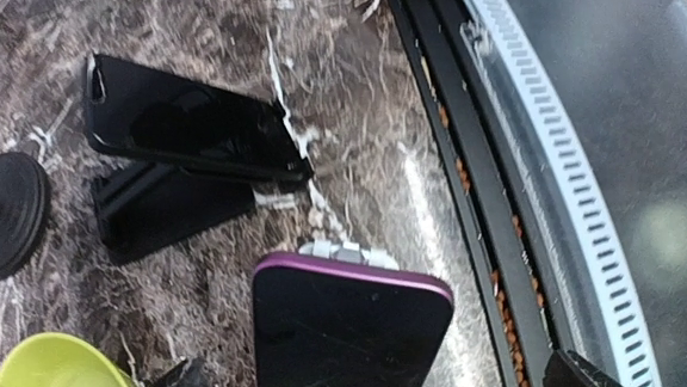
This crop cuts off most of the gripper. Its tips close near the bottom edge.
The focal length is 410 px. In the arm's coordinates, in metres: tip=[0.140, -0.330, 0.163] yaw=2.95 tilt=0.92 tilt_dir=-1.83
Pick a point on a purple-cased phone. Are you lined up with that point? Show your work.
Purple-cased phone: at (347, 356)
Where the gripper would land if it went straight down: (365, 378)
Offset right in the image ≈ -0.008 m
Offset up in the image ≈ 0.009 m
Image right, in the arm's axes = (cos(yaw), sin(yaw)) = (cos(2.95), sin(2.95)) = (-0.982, 0.190)
Image up, in the arm's axes = (-sin(yaw), cos(yaw)) = (-0.190, -0.982)
Move = offset right · image right + offset up · image up = -0.008 · (-0.982, 0.190) + 0.009 · (-0.190, -0.982) = (0.006, -0.010) m
Goal = tip + move = (0.140, -0.330) + (0.006, -0.010) = (0.146, -0.340) m
Length of the move = √(0.006² + (-0.010)²) = 0.012 m
Lined up (within 0.02 m)? 0.012 < 0.02, so yes
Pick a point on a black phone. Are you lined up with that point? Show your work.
Black phone: at (191, 123)
Where the gripper would land if it went straight down: (365, 378)
Offset right in the image ≈ -0.097 m
Offset up in the image ≈ 0.125 m
Image right, in the arm's axes = (cos(yaw), sin(yaw)) = (cos(2.95), sin(2.95)) = (-0.982, 0.190)
Image up, in the arm's axes = (-sin(yaw), cos(yaw)) = (-0.190, -0.982)
Move = offset right · image right + offset up · image up = -0.097 · (-0.982, 0.190) + 0.125 · (-0.190, -0.982) = (0.072, -0.141) m
Goal = tip + move = (0.140, -0.330) + (0.072, -0.141) = (0.212, -0.471) m
Length of the move = √(0.072² + (-0.141)²) = 0.158 m
Lined up (within 0.02 m)? 0.158 ≥ 0.02, so no
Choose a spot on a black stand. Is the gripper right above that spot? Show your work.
Black stand: at (156, 208)
Where the gripper would land if it went straight down: (365, 378)
Offset right in the image ≈ -0.141 m
Offset up in the image ≈ 0.101 m
Image right, in the arm's axes = (cos(yaw), sin(yaw)) = (cos(2.95), sin(2.95)) = (-0.982, 0.190)
Image up, in the arm's axes = (-sin(yaw), cos(yaw)) = (-0.190, -0.982)
Move = offset right · image right + offset up · image up = -0.141 · (-0.982, 0.190) + 0.101 · (-0.190, -0.982) = (0.119, -0.126) m
Goal = tip + move = (0.140, -0.330) + (0.119, -0.126) = (0.259, -0.456) m
Length of the move = √(0.119² + (-0.126)²) = 0.173 m
Lined up (within 0.02 m)? 0.173 ≥ 0.02, so no
